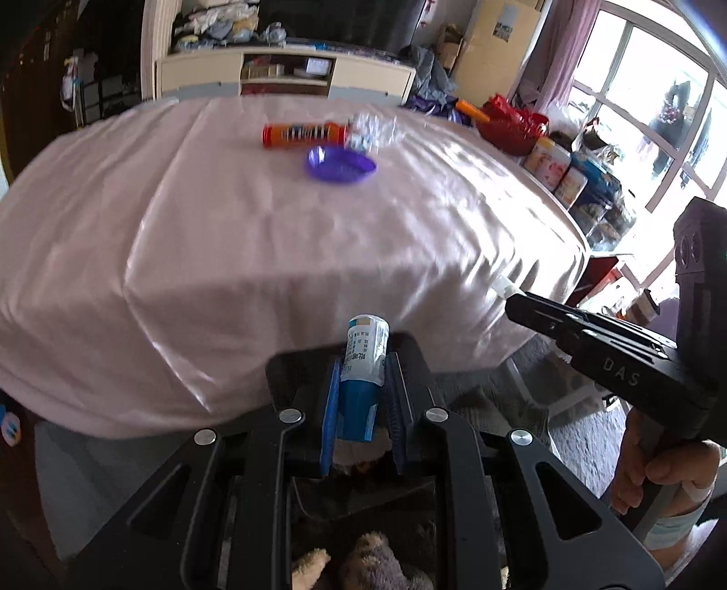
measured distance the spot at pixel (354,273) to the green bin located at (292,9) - Green bin not found.
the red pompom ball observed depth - Not found.
